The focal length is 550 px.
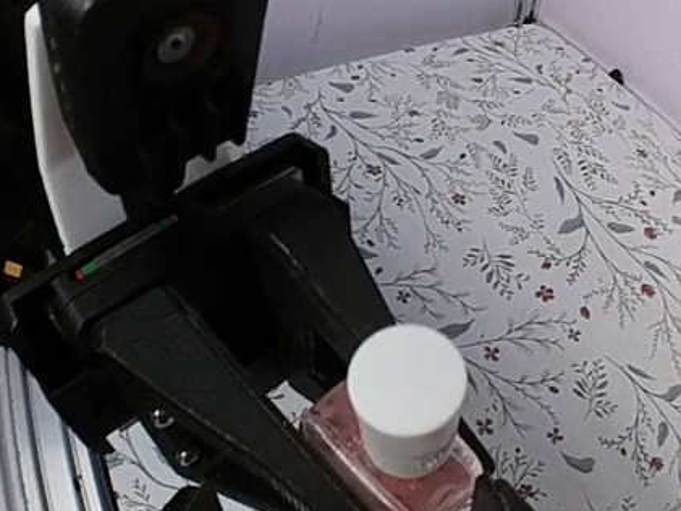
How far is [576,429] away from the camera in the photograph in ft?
1.237

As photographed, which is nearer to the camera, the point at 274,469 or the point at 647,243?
the point at 274,469

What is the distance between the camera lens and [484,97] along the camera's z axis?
62.7 centimetres

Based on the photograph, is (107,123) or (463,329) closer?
(107,123)

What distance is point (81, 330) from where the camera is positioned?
10.9cm

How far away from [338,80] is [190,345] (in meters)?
0.589

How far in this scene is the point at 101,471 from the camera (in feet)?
1.181

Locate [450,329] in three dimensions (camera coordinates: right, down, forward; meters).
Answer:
(0.088, 0.059, 0.436)

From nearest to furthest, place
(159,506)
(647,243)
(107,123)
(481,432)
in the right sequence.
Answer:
1. (107,123)
2. (159,506)
3. (481,432)
4. (647,243)

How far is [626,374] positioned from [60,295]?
42.4 cm

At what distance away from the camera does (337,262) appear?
0.126m

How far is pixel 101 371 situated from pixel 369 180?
44.0 centimetres

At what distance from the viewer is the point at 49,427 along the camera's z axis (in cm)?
37.5

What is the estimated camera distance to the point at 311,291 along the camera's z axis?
0.396 feet

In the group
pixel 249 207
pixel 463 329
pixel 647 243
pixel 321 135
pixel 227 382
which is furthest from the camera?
pixel 321 135

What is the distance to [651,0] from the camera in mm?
581

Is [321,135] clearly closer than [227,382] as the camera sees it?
No

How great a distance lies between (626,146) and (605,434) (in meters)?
0.357

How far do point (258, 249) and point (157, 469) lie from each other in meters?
0.299

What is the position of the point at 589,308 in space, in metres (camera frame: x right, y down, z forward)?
(0.215, 0.047, 0.444)

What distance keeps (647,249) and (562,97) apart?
0.246 meters

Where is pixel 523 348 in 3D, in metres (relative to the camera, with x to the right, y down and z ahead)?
(0.146, 0.075, 0.422)

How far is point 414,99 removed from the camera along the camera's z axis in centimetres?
62.5
